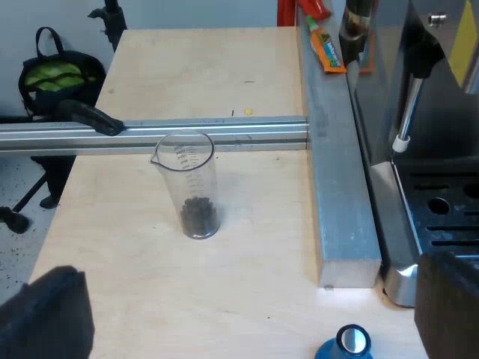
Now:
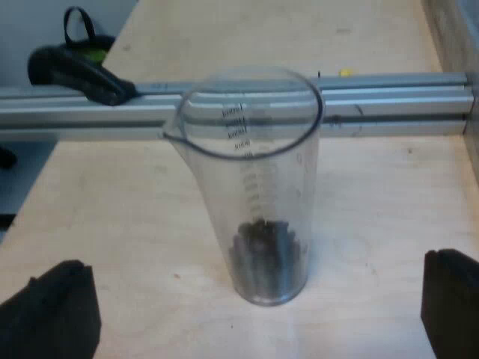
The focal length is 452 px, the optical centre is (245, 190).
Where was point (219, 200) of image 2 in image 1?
[175, 188]
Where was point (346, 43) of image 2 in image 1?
[251, 90]
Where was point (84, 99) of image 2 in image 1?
[93, 130]
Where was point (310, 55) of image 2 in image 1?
[229, 98]
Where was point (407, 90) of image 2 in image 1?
[275, 126]
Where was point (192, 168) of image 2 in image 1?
[163, 175]
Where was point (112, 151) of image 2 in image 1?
[110, 161]
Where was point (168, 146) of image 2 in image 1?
[144, 157]
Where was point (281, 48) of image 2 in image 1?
[211, 93]
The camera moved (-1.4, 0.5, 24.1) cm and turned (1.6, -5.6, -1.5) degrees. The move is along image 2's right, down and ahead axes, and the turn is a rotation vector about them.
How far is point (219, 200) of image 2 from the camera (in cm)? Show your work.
Same point in image 1: (175, 188)
Lens distortion: small
Corrected for the turn = (175, 188) rotated by (-1.6, 5.6, 1.5) degrees = (220, 199)
Shift in x = 220 - 219 = 1 px, too small to triangulate
Depth by eye ≈ 16.6 cm
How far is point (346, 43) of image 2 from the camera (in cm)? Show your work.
Same point in image 1: (251, 90)
Lens distortion: small
Corrected for the turn = (251, 90) rotated by (-1.6, 5.6, 1.5) degrees = (298, 103)
Shift in y = 103 - 43 = 60 px
Pixels from centre = 103 - 190 = -87 px
Depth = (focal length * move down - pixels from centre * move ahead) / shift = (452 * 0.5 - (-87) * 24.1) / 60 = (226 - (-2096.7)) / 60 = 2322.7 / 60 = 38.7 cm
